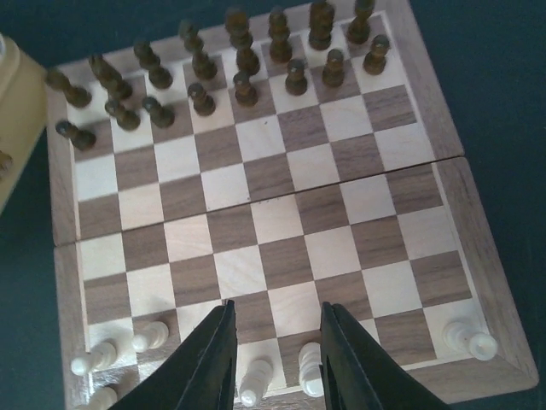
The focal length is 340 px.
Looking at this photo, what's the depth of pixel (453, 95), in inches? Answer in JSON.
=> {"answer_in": 10.0}
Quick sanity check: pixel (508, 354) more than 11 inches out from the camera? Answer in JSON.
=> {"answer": false}
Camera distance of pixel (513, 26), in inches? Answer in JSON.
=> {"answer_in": 10.2}
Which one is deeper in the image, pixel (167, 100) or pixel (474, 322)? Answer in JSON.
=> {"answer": "pixel (167, 100)"}
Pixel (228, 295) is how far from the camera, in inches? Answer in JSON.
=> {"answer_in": 8.5}
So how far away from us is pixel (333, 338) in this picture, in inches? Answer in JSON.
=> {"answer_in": 3.1}
